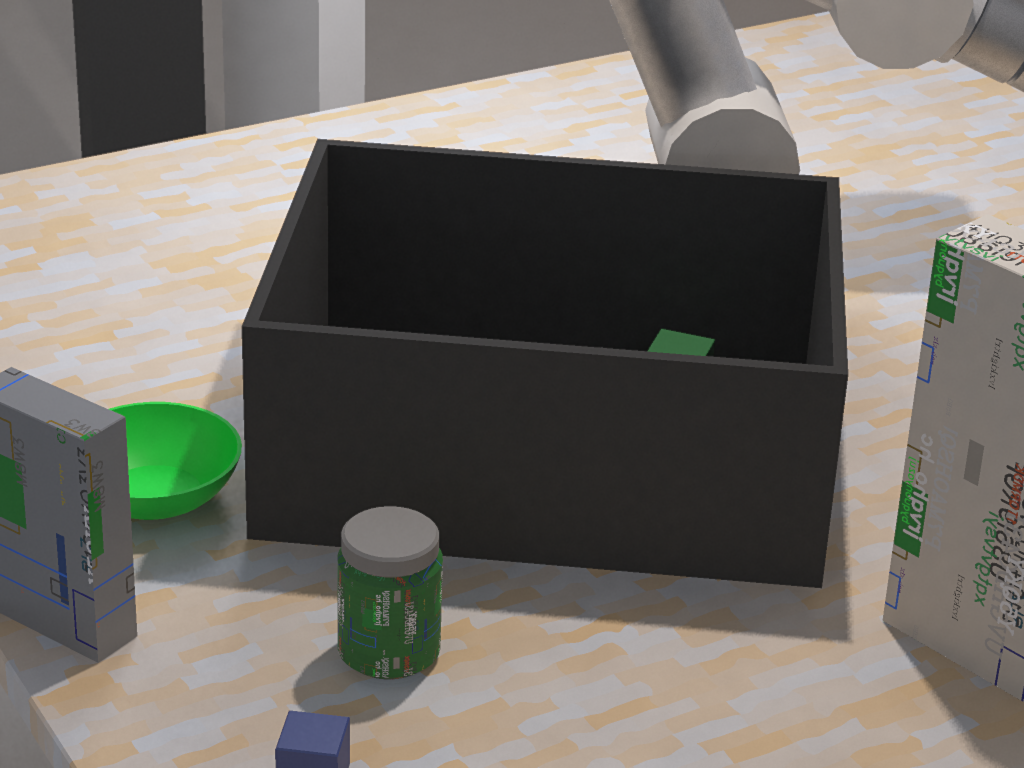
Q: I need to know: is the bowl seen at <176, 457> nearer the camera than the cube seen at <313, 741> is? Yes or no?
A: No
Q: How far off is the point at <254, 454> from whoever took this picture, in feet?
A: Approximately 5.4 ft
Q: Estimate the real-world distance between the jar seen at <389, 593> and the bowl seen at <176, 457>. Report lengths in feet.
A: Approximately 1.0 ft
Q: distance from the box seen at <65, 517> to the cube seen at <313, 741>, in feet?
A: Approximately 0.7 ft
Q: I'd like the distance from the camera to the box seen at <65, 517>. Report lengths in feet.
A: Approximately 4.9 ft
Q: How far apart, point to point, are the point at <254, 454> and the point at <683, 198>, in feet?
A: Approximately 1.3 ft
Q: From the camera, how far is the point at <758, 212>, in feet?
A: Approximately 6.0 ft
